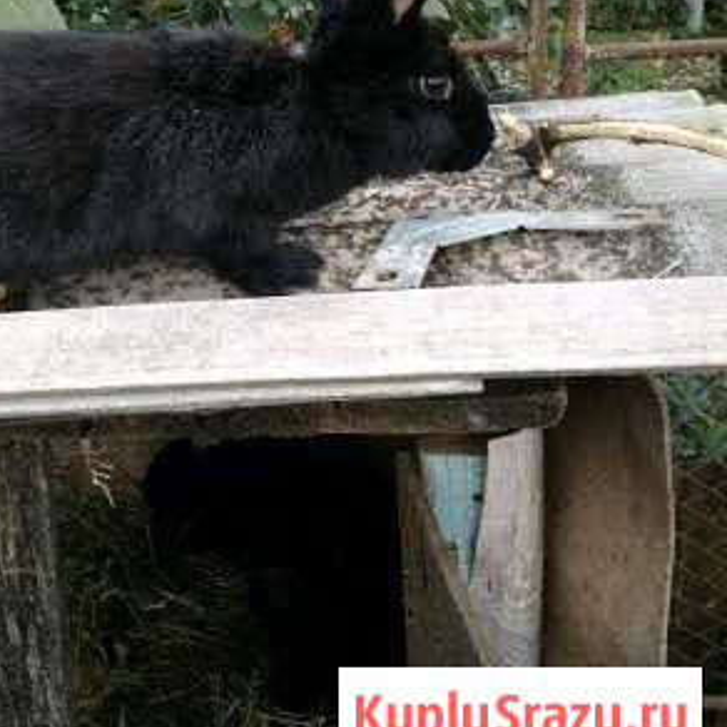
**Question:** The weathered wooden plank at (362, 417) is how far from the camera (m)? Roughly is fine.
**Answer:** 1.04 m

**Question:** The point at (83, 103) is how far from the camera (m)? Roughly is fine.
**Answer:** 1.14 m

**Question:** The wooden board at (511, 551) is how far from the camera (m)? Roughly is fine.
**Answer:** 1.26 m

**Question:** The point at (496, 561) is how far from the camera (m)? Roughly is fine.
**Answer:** 1.27 m

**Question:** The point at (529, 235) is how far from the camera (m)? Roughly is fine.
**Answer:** 1.21 m

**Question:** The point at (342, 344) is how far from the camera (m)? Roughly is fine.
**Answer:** 0.96 m

